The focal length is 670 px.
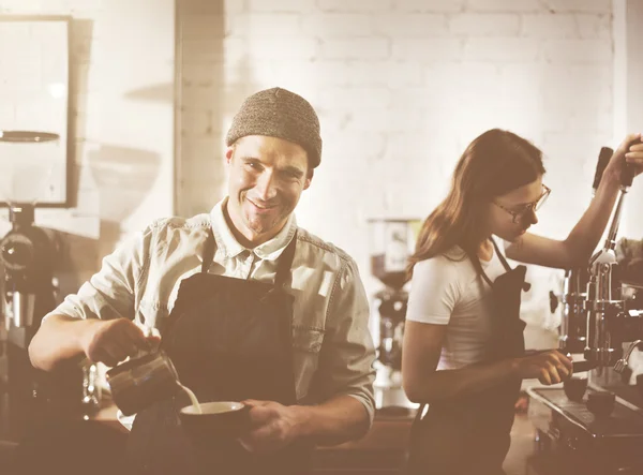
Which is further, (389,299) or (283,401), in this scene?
(389,299)

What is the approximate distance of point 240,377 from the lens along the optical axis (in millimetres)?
1425

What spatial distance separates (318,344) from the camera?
4.96ft

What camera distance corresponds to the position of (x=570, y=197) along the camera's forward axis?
2.37 metres

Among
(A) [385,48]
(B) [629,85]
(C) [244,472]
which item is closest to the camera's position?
(C) [244,472]

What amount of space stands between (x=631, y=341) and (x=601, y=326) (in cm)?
8

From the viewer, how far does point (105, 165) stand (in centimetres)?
234

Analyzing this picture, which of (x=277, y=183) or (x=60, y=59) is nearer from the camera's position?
(x=277, y=183)

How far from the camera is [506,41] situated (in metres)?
2.41

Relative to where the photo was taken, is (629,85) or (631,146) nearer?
(631,146)

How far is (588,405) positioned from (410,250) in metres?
0.91

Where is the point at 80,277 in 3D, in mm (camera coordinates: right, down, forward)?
(-832, 137, 2312)

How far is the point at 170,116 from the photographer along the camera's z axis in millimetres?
2318

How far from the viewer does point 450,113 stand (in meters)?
2.46

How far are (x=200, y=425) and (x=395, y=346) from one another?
4.01ft

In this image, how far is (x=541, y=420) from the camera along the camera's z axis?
171 cm

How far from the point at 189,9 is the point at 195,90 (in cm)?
29

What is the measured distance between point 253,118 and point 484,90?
1.28 metres

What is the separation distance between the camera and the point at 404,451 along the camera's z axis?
6.40 ft

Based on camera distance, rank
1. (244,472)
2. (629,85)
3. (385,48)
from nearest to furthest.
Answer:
(244,472) < (629,85) < (385,48)

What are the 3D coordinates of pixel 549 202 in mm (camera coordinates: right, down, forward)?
(805, -125, 2365)

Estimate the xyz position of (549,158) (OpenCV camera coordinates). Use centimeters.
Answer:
(82, -28, 240)

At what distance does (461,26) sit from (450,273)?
1.24 metres
